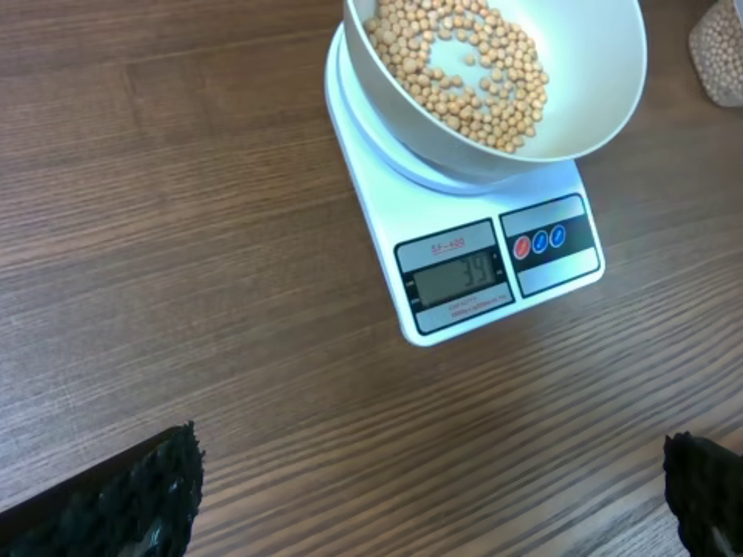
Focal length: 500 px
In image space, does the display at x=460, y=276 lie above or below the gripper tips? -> above
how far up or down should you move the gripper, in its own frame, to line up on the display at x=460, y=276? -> 5.8 cm down
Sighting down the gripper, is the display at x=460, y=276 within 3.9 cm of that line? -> no
